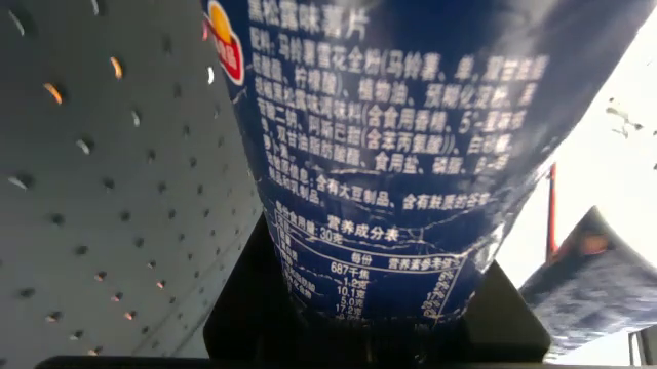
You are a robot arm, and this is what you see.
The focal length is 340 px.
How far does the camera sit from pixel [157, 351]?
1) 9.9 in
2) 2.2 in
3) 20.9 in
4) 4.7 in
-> 1)
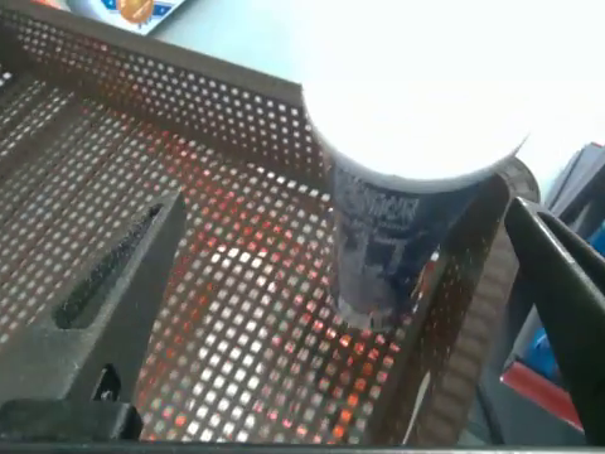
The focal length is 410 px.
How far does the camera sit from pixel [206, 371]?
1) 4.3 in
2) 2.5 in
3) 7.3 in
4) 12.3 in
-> 4)
